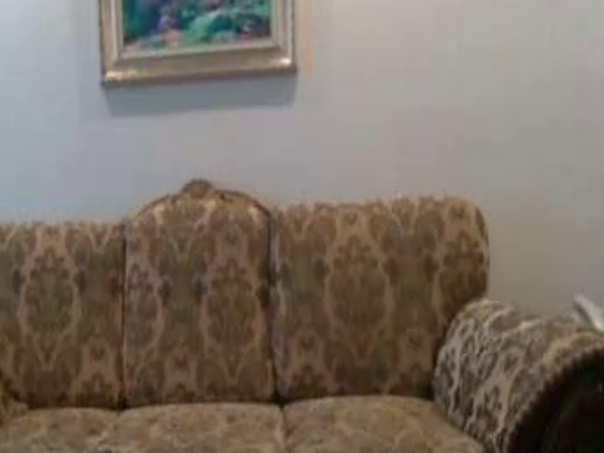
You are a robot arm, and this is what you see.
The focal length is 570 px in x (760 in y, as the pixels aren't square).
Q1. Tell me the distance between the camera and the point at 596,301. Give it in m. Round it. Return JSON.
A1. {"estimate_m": 2.4}

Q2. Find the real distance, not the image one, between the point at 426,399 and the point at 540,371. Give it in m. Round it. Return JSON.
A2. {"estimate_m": 0.6}

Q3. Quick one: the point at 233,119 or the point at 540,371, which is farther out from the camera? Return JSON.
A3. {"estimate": "point at 233,119"}

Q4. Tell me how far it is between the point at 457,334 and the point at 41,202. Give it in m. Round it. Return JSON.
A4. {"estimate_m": 1.6}

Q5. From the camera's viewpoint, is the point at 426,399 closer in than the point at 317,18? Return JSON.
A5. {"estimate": true}

